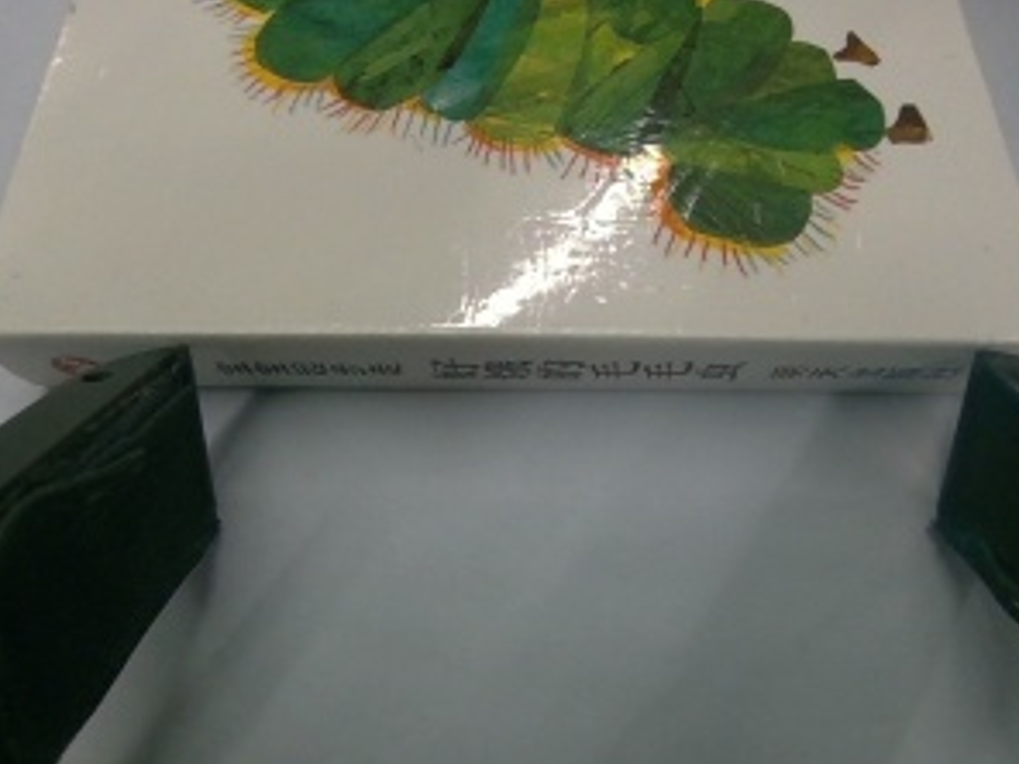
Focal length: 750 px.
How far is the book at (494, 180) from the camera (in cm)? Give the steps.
True size ≈ 11.6 cm
Opposite edges: (15, 180), (1013, 180)
Size in the image = 1013 − 15 = 998 px
Distance = focal length × true size ÷ size in the image = 750 × 11.6 ÷ 998 = 8.7 cm
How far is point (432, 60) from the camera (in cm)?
9.2
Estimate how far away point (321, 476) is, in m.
0.098
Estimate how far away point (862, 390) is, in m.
0.101
